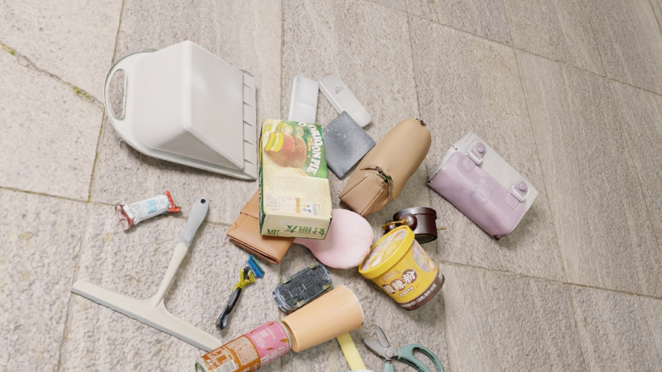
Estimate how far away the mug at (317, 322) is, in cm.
91.7
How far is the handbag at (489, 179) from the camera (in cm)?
117.2
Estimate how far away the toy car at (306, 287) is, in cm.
95.5
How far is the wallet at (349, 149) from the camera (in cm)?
111.8
